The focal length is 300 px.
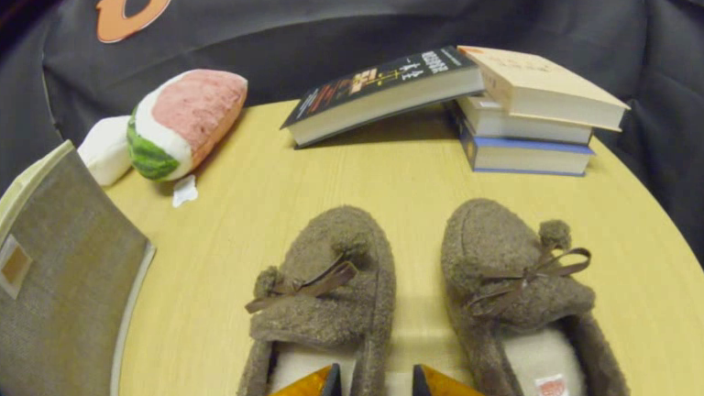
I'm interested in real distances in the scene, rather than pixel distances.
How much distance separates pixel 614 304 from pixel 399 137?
0.344 meters

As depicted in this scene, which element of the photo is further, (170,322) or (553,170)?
(553,170)

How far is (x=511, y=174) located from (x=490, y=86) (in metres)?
0.125

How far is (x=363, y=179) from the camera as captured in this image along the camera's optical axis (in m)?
0.325

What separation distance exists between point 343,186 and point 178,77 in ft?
1.237

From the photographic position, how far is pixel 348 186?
317 mm

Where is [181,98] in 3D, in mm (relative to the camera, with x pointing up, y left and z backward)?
(176, 253, -355)

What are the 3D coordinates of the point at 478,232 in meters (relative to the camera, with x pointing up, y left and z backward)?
(-0.023, -0.077, -0.168)

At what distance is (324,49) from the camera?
1.893ft

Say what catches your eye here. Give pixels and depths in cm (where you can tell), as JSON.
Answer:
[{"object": "watermelon-slice plush", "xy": [184, 124], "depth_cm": 33.8}, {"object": "grey woven storage box", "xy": [61, 307]}]

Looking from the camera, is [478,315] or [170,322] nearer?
[478,315]

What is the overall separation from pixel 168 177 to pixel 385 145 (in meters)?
0.289

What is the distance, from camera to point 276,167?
14.69 inches

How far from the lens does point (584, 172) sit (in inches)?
11.51

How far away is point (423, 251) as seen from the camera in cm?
22.8

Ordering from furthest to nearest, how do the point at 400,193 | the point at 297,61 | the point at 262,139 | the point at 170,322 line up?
the point at 297,61
the point at 262,139
the point at 400,193
the point at 170,322

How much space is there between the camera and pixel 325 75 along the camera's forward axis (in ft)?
2.040

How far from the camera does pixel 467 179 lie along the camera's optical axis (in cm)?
30.4
